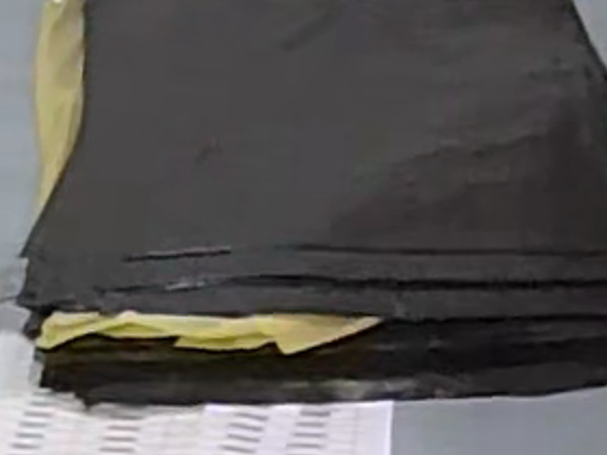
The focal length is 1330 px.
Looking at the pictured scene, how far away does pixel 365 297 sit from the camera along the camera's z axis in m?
0.670

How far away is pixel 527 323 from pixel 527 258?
0.173 ft

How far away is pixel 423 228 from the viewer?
72.7 cm

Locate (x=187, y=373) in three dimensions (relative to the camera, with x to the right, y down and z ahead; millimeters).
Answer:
(-57, 71, 651)

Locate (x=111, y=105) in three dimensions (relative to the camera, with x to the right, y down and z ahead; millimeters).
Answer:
(-128, -82, 885)

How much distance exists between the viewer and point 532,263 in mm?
703

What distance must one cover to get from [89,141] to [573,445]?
38.2cm

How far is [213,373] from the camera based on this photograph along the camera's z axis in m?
0.650

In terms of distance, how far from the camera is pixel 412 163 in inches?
30.50

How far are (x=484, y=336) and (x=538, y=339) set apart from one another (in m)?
0.027

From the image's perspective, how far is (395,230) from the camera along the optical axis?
0.725m

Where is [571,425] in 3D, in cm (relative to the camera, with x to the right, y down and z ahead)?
(12.6, 9.3, 63.5)

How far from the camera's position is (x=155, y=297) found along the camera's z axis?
0.663 meters

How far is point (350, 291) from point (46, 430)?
16.5 centimetres

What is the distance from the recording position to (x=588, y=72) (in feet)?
2.808

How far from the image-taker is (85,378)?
2.157 ft
